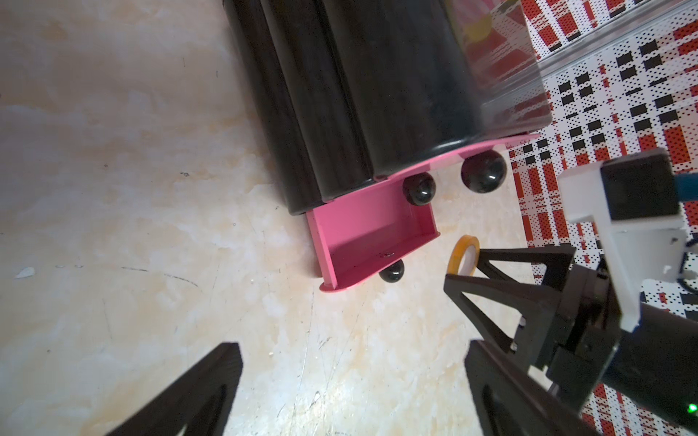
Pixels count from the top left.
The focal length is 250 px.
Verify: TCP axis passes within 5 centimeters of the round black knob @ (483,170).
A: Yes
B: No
B: No

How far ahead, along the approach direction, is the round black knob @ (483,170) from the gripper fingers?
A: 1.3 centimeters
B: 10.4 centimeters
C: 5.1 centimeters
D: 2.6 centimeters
B: 10.4 centimeters

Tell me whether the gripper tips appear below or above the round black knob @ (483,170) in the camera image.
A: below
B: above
A: below

